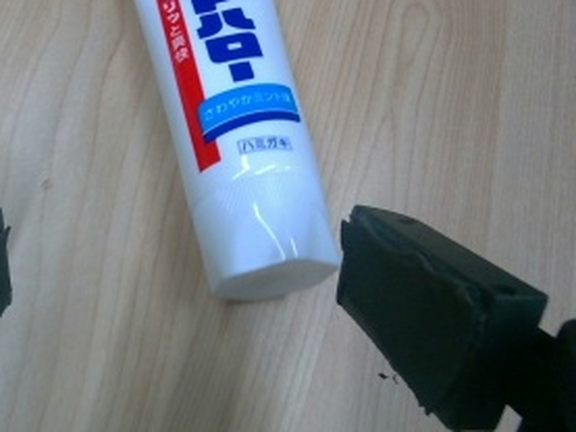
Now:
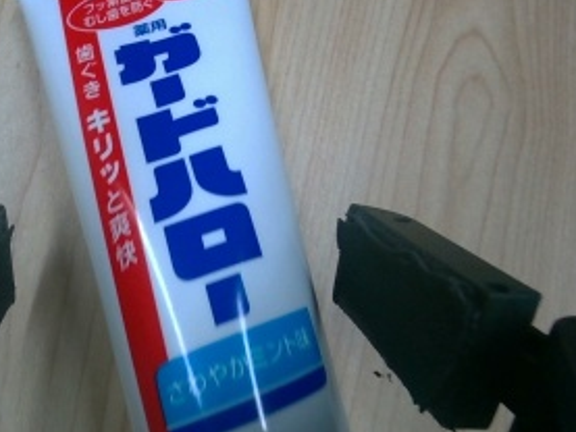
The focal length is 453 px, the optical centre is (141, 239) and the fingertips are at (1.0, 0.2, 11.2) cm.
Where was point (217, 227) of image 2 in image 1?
[237, 41]
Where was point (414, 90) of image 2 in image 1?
[375, 9]
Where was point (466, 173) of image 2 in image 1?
[410, 60]
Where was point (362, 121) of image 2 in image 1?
[338, 27]
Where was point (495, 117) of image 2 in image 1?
[431, 28]
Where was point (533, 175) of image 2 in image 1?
[457, 63]
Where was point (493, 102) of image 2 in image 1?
[429, 19]
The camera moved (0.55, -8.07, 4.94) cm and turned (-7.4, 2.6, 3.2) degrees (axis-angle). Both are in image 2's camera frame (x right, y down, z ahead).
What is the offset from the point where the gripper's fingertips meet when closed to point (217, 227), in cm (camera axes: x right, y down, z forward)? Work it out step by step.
In image 1: (237, 41)
Lens distortion: small
Without the rotation = (237, 41) rotated by (7.4, -2.6, -3.2) degrees = (208, -36)
Disparity in y = -36 − 227 = -263 px
Pixels from centre = -36 − 239 = -275 px
Depth = (focal length × move down − pixels from centre × move ahead) ÷ disparity = (453 × (-8.07) − (-275) × 4.94) ÷ (-263) = (-3655.71 − (-1358.5)) ÷ (-263) = -2297.21 ÷ (-263) = 8.7 cm
Right of the camera = (x − centre x) × depth ÷ focal length = (217 − 141) × 8.7 ÷ 453 = 1.5 cm
Down from the camera = (y − centre y) × depth ÷ focal length = (227 − 239) × 8.7 ÷ 453 = -0.2 cm
From the fingertips = (right, down, depth) − fingertips = (1.5, -0.2, 8.7) − (1.0, 0.2, 11.2) = (0.5, -0.4, -2.5) cm
Would closing now pinch that exact spot? maybe
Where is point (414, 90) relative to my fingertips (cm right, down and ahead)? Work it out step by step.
In image 1: (375, 9)
Lens distortion: small
Without the rotation = (375, 9) rotated by (7.4, -2.6, -3.2) degrees = (351, -77)
Disparity in y = -77 − 90 = -167 px
Pixels from centre = -77 − 239 = -316 px
Depth = (focal length × move down − pixels from centre × move ahead) ÷ disparity = (453 × (-8.07) − (-316) × 4.94) ÷ (-167) = (-3655.71 − (-1561.04)) ÷ (-167) = -2094.67 ÷ (-167) = 12.5 cm
Right of the camera = (x − centre x) × depth ÷ focal length = (414 − 141) × 12.5 ÷ 453 = 7.5 cm
Down from the camera = (y − centre y) × depth ÷ focal length = (90 − 239) × 12.5 ÷ 453 = -4.1 cm
From the fingertips = (right, down, depth) − fingertips = (7.5, -4.1, 12.5) − (1.0, 0.2, 11.2) = (6.5, -4.3, 1.3) cm
Would closing now pinch that exact spot? no
